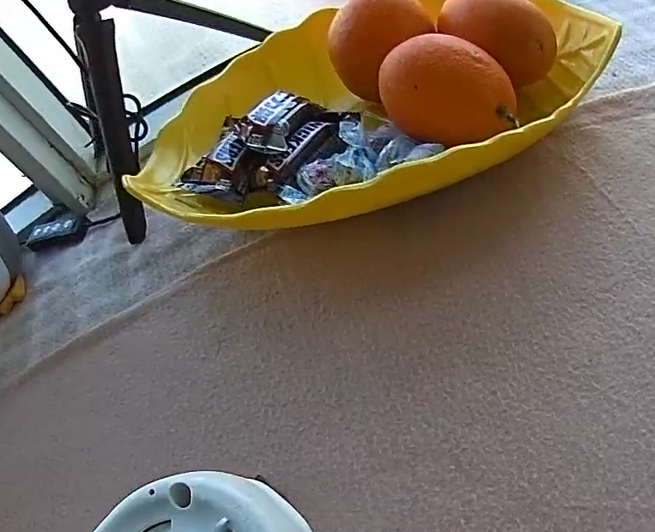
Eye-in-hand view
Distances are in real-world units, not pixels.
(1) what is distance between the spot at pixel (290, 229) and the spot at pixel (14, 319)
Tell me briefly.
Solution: I'd say 248 millimeters.
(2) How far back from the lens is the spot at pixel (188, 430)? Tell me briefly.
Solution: Roughly 245 millimeters.
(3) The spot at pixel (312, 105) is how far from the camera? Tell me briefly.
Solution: The depth is 349 millimeters.
